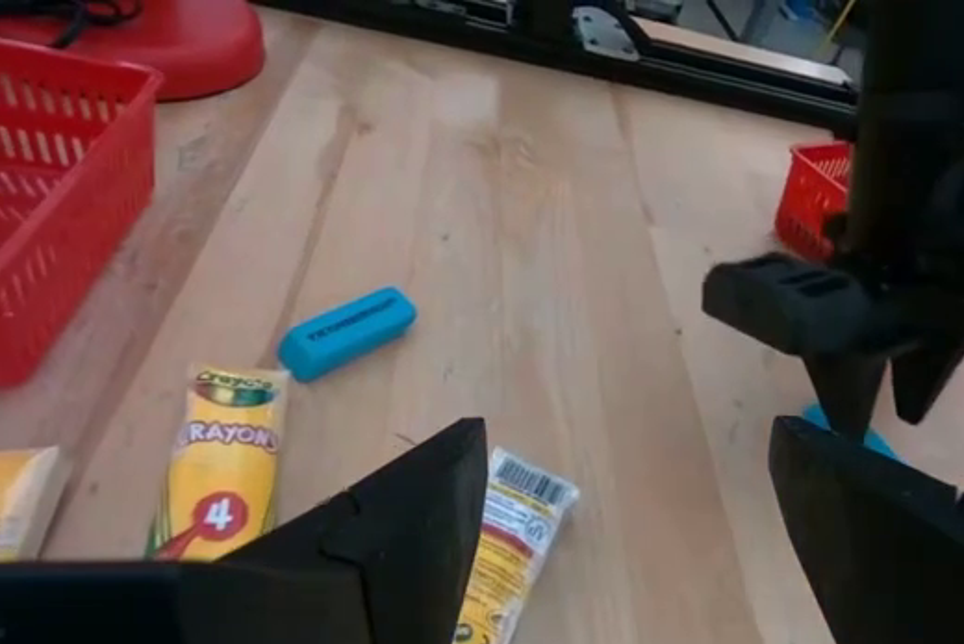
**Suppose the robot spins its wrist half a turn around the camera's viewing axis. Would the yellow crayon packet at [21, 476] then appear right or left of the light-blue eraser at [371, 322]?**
right

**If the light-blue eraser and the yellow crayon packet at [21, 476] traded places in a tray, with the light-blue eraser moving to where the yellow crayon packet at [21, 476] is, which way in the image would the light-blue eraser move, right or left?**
left

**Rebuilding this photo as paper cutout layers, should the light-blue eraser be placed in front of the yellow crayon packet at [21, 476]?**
no

